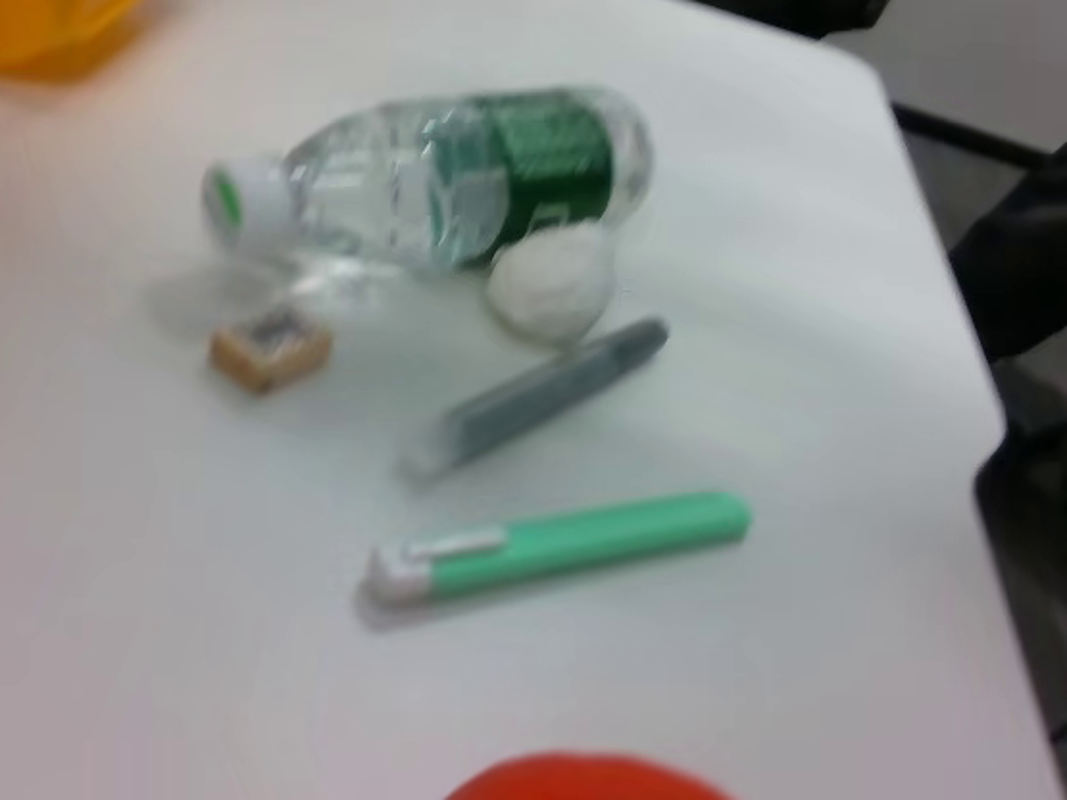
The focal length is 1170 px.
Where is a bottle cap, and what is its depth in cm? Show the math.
Location: (248, 204)
Edge pixels: (244, 159), (254, 251)
Span in pixels = sqrt((254 - 244)^2 + (251 - 159)^2) = 93 px
Real span ≈ 2.9 cm
Depth = focal length * real span / span in pixels = 1170 * 2.9 / 93 = 36.5 cm
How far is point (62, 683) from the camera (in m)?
0.260
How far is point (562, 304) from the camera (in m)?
0.396
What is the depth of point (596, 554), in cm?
32.5
